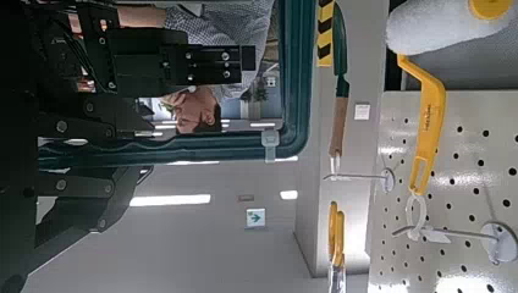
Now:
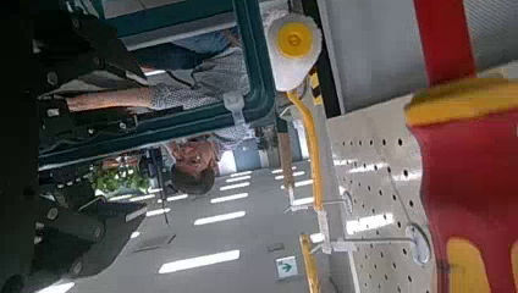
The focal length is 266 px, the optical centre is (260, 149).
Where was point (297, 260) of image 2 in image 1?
[266, 213]
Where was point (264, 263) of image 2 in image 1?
[234, 210]
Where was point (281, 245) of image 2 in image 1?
[251, 197]
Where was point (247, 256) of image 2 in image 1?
[217, 202]
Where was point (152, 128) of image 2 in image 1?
moved
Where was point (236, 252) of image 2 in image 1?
[207, 196]
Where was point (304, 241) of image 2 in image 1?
[339, 212]
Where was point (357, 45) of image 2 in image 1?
hidden
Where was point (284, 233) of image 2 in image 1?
[256, 186]
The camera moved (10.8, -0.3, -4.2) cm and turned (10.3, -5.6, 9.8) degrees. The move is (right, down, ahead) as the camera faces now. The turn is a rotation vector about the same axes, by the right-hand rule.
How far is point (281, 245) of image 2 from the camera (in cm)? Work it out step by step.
Same point in image 1: (251, 197)
Lens distortion: small
With the camera's turn undone = (251, 197) rotated by (-10.3, 5.6, -9.8) degrees = (290, 247)
Shift in x = 290 - 281 = 9 px, too small to triangulate
Estimated depth: about 317.1 cm
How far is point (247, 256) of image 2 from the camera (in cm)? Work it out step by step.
Same point in image 1: (217, 202)
Lens distortion: small
With the camera's turn undone = (217, 202) rotated by (-10.3, 5.6, -9.8) degrees = (256, 258)
Shift in x = 256 - 247 = 9 px, too small to triangulate
Estimated depth: about 311.4 cm
